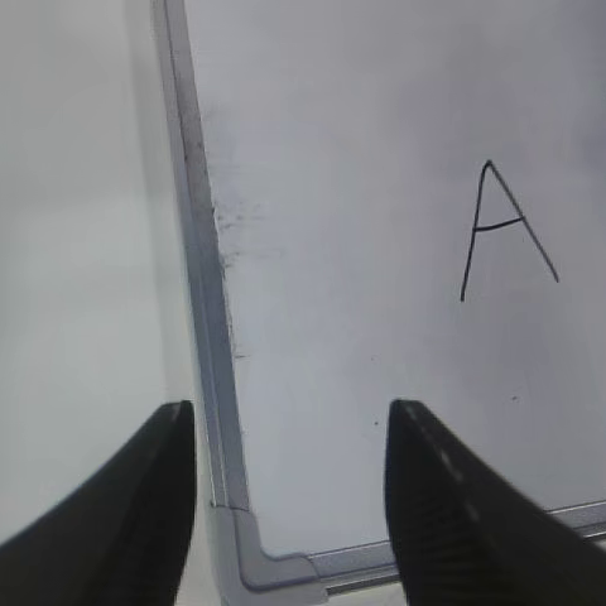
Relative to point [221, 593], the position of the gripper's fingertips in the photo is higher.
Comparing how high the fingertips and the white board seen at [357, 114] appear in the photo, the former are lower.
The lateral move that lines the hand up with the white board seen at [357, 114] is 40 mm to the right.
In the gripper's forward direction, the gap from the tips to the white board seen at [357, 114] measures 266 mm.
